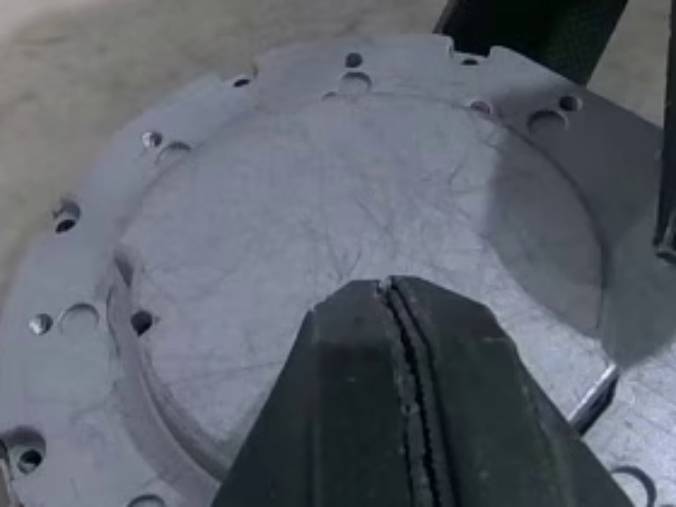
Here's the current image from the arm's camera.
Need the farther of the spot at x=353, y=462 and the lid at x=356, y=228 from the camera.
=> lid at x=356, y=228
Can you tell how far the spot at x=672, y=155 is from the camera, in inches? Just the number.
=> 3.9
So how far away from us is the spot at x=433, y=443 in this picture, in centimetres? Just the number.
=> 6.9
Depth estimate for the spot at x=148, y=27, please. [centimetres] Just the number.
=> 18.1
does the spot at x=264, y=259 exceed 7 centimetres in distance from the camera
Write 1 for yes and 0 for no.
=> 1
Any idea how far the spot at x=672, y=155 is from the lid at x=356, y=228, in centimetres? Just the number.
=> 3.7
